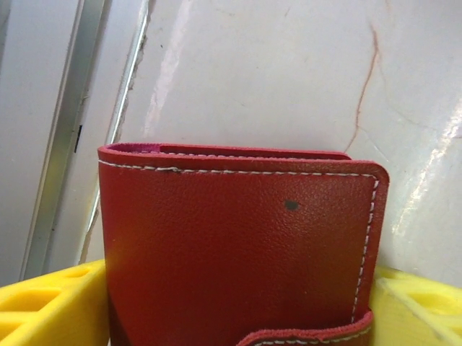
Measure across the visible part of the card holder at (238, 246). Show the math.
Physical size ~ 6.9 cm
Edges: (104, 244), (378, 244)
Size in pixels = 378 - 104 = 274 px
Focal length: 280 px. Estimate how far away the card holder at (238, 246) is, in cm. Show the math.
Distance = focal length * physical size / size in pixels = 280 * 6.9 / 274 = 7.1 cm
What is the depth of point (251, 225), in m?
0.06
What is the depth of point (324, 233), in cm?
6.5
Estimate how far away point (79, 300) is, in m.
0.07
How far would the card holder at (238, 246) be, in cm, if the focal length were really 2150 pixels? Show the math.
Distance = focal length * physical size / size in pixels = 2150 * 6.9 / 274 = 54.1 cm
